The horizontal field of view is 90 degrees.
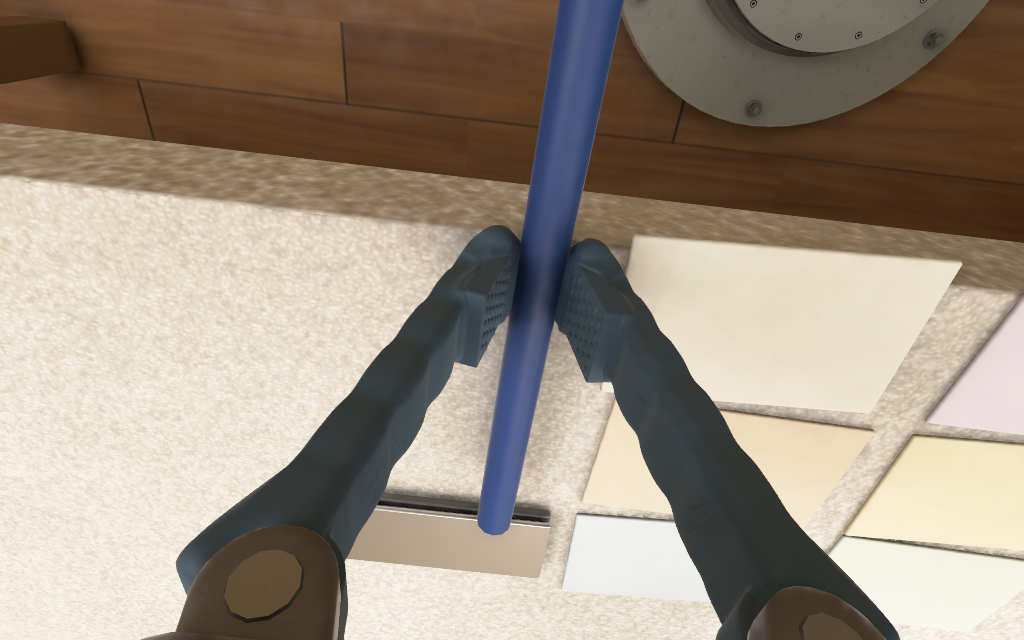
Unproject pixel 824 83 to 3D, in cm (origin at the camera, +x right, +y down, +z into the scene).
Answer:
(46.5, -35.2, 76.0)

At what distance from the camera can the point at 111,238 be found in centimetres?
19.7

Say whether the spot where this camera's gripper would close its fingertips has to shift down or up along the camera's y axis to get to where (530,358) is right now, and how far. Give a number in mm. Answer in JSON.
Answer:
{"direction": "down", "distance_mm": 29}

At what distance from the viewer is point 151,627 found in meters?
0.369

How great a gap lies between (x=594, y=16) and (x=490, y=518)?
7.60 inches

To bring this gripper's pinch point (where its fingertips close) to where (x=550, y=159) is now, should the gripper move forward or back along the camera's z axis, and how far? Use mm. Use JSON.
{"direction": "back", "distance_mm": 35}

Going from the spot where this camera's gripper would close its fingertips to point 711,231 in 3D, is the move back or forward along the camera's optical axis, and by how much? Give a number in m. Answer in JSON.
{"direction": "forward", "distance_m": 0.036}

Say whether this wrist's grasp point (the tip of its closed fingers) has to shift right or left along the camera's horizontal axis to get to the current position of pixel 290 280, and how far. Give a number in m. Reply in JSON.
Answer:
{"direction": "left", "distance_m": 0.097}

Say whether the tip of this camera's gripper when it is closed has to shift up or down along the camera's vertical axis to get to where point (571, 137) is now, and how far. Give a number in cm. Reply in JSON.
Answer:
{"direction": "up", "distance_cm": 3.4}

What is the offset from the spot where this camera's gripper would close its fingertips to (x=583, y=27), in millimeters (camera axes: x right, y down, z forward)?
(8, -55, -52)

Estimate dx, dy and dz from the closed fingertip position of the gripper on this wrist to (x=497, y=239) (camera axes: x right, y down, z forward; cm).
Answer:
(-1.3, -0.9, -1.9)

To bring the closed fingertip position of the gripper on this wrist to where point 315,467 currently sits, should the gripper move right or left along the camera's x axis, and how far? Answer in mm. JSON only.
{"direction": "left", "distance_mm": 42}

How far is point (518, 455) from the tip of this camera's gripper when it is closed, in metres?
0.076

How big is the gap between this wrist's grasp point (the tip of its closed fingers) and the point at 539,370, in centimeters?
3.4

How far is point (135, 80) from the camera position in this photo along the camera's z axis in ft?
2.773

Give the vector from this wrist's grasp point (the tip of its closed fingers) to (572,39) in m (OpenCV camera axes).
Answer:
(0.006, -0.053, -0.050)

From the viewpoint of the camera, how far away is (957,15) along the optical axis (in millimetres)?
706

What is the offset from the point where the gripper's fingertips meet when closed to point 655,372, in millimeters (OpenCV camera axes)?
(25, 28, -54)
